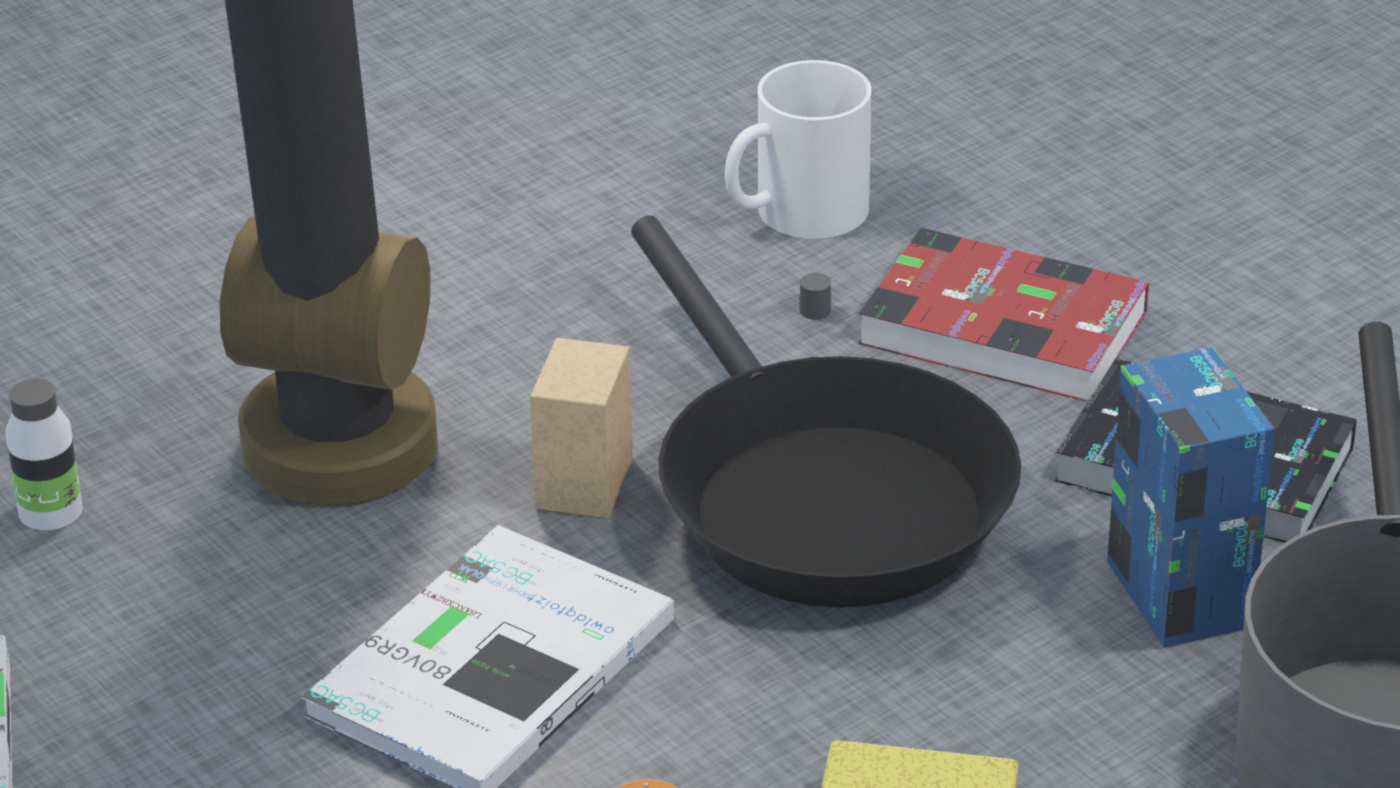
Which of the two, the mug at (809, 150) or the box at (1188, 494), is further from the camera?
Answer: mug
Which of the two, the spot at pixel (35, 2) or the spot at pixel (426, 273), is further from the camera?
Answer: spot at pixel (35, 2)
Which of the two, the cap at (815, 296) or the spot at pixel (475, 697), is further from the camera?
Answer: cap at (815, 296)
Looking at this photo, what's the depth of the bottle at (42, 457)? In metres, please. Leave out the unit.
Answer: 2.32
Not the pixel distance, the real one: how far is the box at (1188, 494) from the mug at (809, 150)? In metres, please. Leave out the unit.
Answer: 0.52
